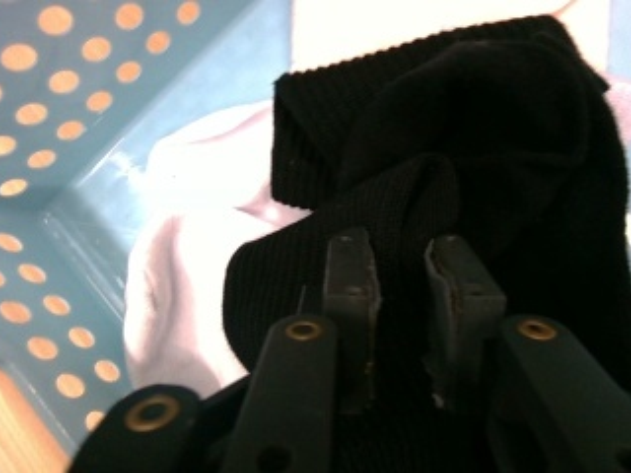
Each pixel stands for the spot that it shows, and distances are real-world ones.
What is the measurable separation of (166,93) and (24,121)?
4.9cm

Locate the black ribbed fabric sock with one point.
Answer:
[490, 148]

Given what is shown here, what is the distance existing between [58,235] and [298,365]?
156mm

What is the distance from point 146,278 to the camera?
5.95 inches

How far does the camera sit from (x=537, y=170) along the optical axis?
3.32 inches

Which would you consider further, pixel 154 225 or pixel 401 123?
pixel 154 225

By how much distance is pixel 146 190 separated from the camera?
174 millimetres

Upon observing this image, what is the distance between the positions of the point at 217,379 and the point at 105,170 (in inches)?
3.74

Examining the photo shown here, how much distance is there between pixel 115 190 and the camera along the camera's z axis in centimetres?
18.0

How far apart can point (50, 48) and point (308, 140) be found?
0.276 feet

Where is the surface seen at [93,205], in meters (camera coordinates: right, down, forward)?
(-0.089, -0.012, 0.181)

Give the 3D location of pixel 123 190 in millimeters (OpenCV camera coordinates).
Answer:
(-76, -19, 179)

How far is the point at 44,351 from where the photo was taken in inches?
5.54

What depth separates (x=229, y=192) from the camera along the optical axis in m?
0.159

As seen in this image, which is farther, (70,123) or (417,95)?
(70,123)

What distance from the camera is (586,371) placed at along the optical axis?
0.058 meters

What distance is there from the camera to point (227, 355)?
15.9 cm

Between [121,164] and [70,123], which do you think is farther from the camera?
[121,164]
